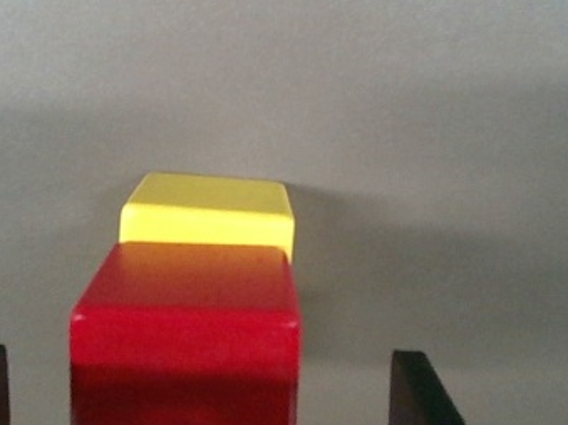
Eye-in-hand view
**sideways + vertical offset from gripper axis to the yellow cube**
0.0 centimetres to the right, 4.1 centimetres up

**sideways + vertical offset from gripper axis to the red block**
0.2 centimetres to the left, 1.2 centimetres up

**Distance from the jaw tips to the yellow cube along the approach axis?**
roughly 3.0 centimetres

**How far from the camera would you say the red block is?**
roughly 14.4 centimetres

